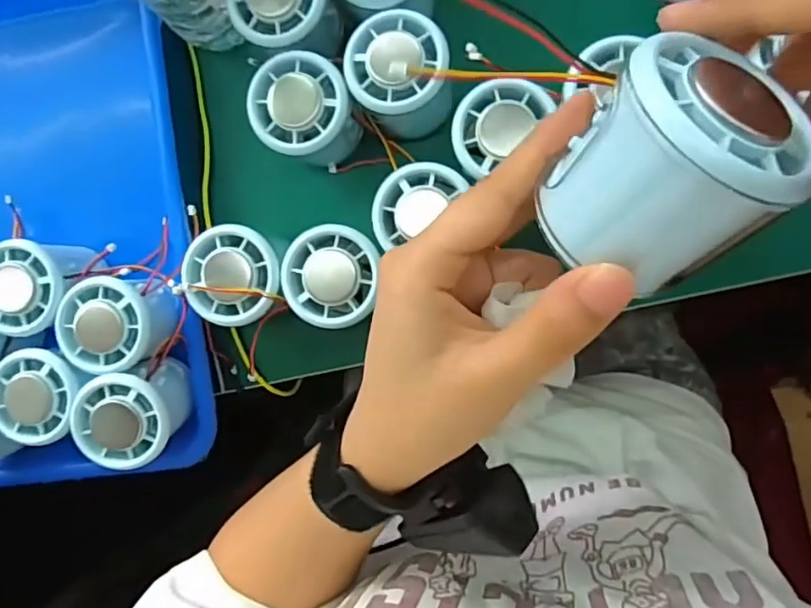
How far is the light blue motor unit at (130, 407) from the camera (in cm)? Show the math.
Edges: (70, 412), (191, 412)
Physical span ≈ 7.4 cm
Span in pixels = 191 − 70 = 121 px
Focal length ≈ 550 px
Distance from the camera = focal length × physical span / span in pixels = 550 × 7.4 / 121 = 33.6 cm
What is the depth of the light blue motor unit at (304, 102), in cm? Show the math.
Edges: (304, 51), (304, 163)
Physical span ≈ 6.8 cm
Span in pixels = 163 − 51 = 112 px
Distance from the camera = focal length × physical span / span in pixels = 550 × 6.8 / 112 = 33.4 cm
